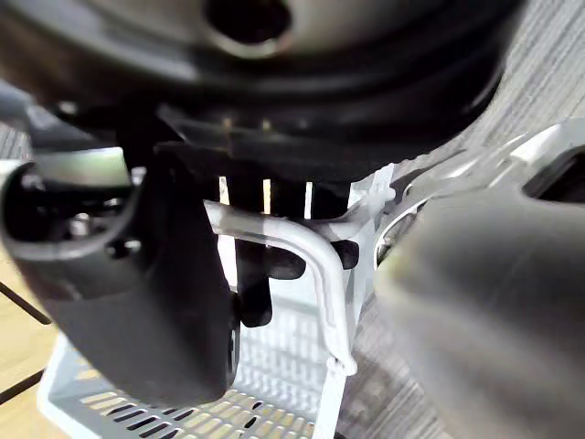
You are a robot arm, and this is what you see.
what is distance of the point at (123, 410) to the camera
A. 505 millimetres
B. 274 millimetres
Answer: B. 274 millimetres
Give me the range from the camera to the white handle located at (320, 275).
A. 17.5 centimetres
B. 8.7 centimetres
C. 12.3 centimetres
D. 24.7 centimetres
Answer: B. 8.7 centimetres
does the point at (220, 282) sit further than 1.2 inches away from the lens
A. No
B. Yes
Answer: B. Yes
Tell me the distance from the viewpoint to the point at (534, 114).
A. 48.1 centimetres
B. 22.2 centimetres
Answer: A. 48.1 centimetres
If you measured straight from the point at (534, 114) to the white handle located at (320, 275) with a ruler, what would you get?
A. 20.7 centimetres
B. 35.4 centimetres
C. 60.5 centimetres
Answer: C. 60.5 centimetres
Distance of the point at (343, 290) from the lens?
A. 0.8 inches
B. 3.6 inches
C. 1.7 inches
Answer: B. 3.6 inches
